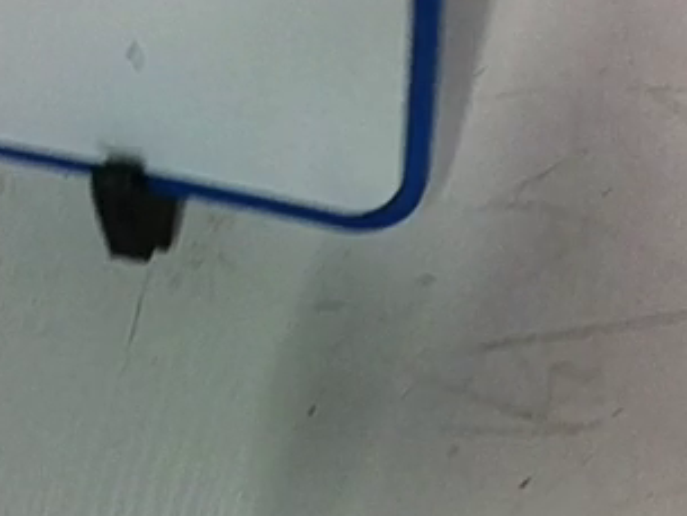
1. Tell me if the surface at (x=68, y=451) is beyond 6 inches from the camera.
A) No
B) Yes
B) Yes
2. depth check: the surface at (x=253, y=34) beyond the surface at (x=516, y=413)?
A) Yes
B) No
B) No
3. The surface at (x=118, y=228) is less than 10 inches from camera, true?
A) Yes
B) No
A) Yes
4. What is the depth value of the surface at (x=672, y=12)?
A) 4.1 inches
B) 8.6 inches
B) 8.6 inches
5. From the surface at (x=480, y=251), how far is the surface at (x=672, y=12)?
A) 3.9 inches
B) 2.1 inches
A) 3.9 inches
6. In this picture, how far from the camera is the surface at (x=480, y=251)?
A) 18.5 inches
B) 3.9 inches
C) 8.5 inches
C) 8.5 inches
7. The surface at (x=48, y=395) — depth?
A) 9.1 inches
B) 6.0 inches
C) 3.9 inches
A) 9.1 inches
